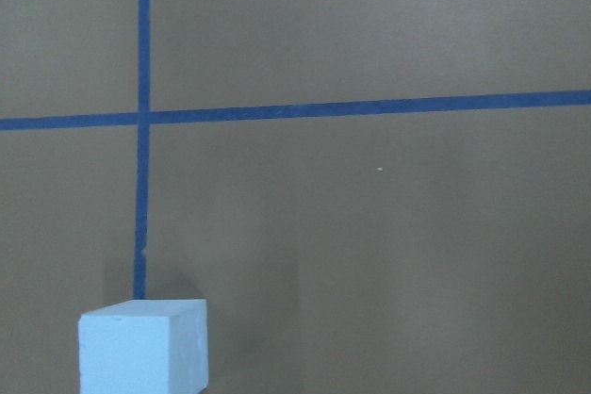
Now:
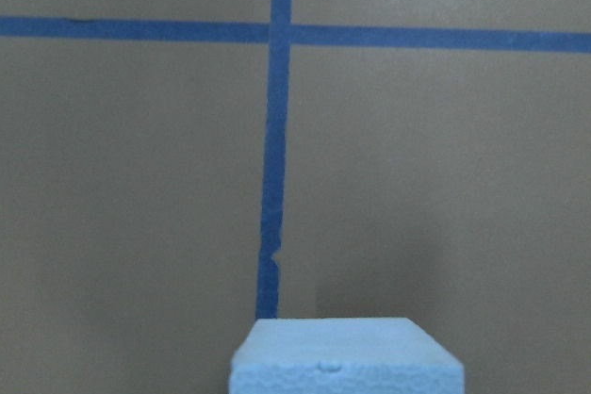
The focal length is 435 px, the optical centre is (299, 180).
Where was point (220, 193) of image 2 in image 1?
[112, 216]
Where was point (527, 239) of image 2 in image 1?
[288, 238]
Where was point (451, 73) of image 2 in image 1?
[244, 135]
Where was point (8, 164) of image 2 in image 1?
[2, 204]
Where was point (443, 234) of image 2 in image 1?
[238, 236]
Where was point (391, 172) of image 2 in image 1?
[208, 199]
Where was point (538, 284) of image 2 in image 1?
[294, 265]
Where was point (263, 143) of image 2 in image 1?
[135, 185]
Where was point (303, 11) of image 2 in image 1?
[157, 103]
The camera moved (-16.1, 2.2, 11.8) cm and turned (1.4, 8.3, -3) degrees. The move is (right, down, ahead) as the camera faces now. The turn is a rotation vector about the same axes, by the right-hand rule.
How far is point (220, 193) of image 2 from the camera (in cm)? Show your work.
Same point in image 1: (112, 216)
Lens distortion: small
With the camera's turn undone = (112, 216) rotated by (-1.4, -8.3, 3) degrees = (29, 218)
Disparity in x = 29 - 220 = -191 px
Pixels from centre = 29 - 299 = -270 px
Depth = (focal length · move right - pixels from centre · move ahead) / disparity = (435 · (-16.1) - (-270) · 11.8) / (-191) = (-7003.5 - (-3186)) / (-191) = -3817.5 / (-191) = 20.0 cm
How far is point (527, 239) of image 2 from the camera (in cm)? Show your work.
Same point in image 1: (288, 238)
Lens distortion: small
With the camera's turn undone = (288, 238) rotated by (-1.4, -8.3, 3) degrees = (221, 247)
Disparity in x = 221 - 527 = -306 px
Pixels from centre = 221 - 299 = -78 px
Depth = (focal length · move right - pixels from centre · move ahead) / disparity = (435 · (-16.1) - (-78) · 11.8) / (-306) = (-7003.5 - (-920.4)) / (-306) = -6083.1 / (-306) = 19.9 cm
